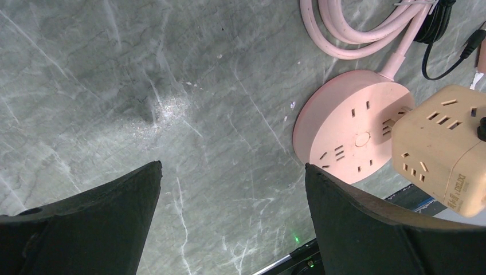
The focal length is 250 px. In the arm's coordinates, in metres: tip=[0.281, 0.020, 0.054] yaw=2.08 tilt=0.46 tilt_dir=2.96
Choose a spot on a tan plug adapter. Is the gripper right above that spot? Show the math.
Tan plug adapter: pixel (438, 146)
Where the gripper would land: (215, 130)
Gap right in the image ≈ 0.117 m
Gap up in the image ≈ 0.015 m, after correcting for the viewing angle (in raw pixels, the point is below the landing spot)
Image right, in the arm's axes = (cos(yaw), sin(yaw)) = (cos(2.08), sin(2.08)) = (-0.487, 0.873)
Image up, in the arm's axes = (-sin(yaw), cos(yaw)) = (-0.873, -0.487)
Move = gap right * image right + gap up * image up = 0.117 * (-0.487, 0.873) + 0.015 * (-0.873, -0.487) = (-0.070, 0.095) m
Target = tip + move = (0.281, 0.020) + (-0.070, 0.095) = (0.211, 0.115) m
Distance to move = sqrt((-0.070)^2 + 0.095^2) = 0.118 m
Lined up (within 0.02 m)? 0.118 >= 0.02, so no
